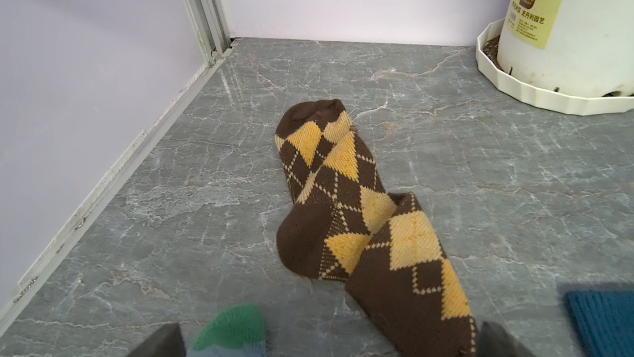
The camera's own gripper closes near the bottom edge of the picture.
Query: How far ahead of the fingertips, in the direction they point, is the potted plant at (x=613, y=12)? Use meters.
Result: Roughly 0.190 m ahead of the tips.
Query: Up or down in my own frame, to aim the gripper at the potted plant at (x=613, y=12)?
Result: You'd move up.
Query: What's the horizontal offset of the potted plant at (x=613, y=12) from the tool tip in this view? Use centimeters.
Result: Close to 21.9 cm right.
